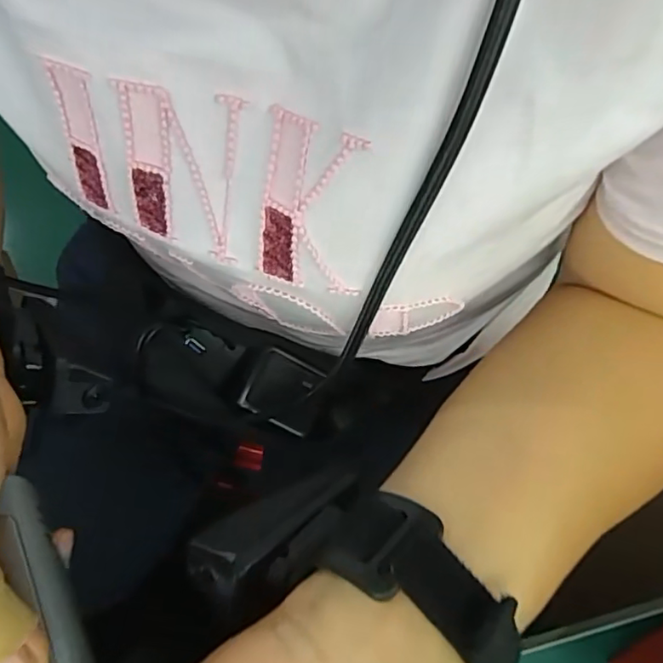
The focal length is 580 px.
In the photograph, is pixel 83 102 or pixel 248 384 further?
pixel 248 384

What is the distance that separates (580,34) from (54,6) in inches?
5.64

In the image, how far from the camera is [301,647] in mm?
149

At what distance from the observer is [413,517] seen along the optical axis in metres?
0.174

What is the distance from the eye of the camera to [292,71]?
0.178 m

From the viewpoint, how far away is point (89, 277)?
1.493 feet

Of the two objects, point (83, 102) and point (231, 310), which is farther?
point (231, 310)

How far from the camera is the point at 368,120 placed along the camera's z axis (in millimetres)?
168

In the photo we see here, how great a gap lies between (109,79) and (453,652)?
194mm

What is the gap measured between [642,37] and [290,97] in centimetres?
9.1

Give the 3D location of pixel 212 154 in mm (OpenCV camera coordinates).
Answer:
(-41, -56, 195)

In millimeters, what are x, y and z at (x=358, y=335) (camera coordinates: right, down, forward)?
(8, 3, 221)

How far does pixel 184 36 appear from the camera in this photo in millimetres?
178

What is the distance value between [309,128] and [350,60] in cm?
2.2

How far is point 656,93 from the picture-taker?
0.549 ft

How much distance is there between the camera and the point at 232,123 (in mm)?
190

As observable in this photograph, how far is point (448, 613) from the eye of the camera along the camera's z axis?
155 mm

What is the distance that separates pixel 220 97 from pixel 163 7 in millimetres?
28

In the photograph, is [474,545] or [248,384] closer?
[474,545]

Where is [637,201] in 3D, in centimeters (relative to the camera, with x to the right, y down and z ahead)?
(10.3, -4.3, 22.0)

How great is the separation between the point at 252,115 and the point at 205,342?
0.809ft
